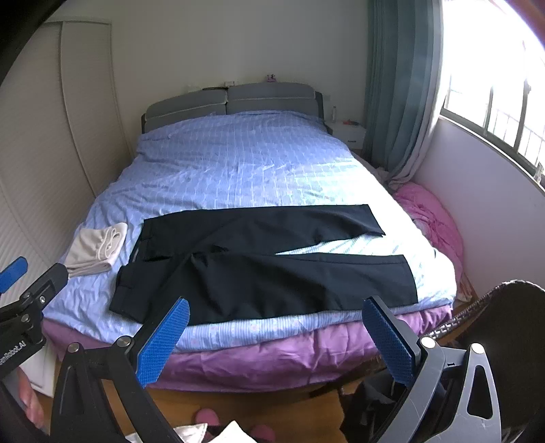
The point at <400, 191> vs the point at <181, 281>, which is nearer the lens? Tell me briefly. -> The point at <181, 281>, it seems.
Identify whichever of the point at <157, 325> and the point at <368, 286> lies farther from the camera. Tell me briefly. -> The farther one is the point at <368, 286>.
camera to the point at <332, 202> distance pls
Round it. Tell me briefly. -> 83 cm or so.
